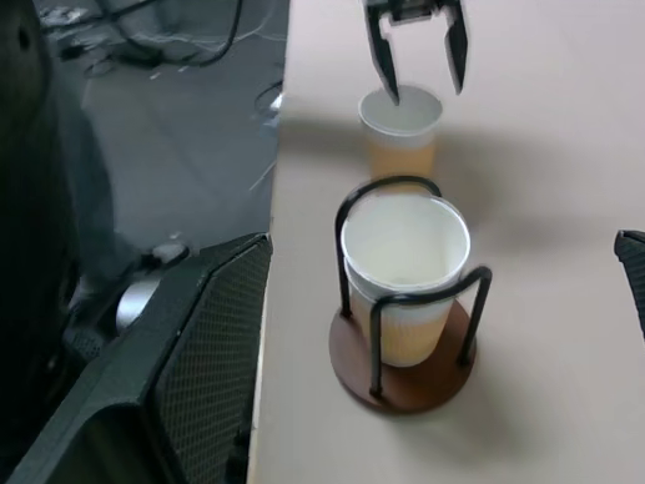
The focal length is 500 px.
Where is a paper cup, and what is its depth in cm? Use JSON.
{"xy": [408, 140], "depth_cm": 38.5}
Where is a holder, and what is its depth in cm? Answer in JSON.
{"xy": [401, 374], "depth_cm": 32.7}
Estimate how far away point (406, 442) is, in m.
0.305
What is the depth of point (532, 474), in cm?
29.2
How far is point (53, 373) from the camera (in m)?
0.367
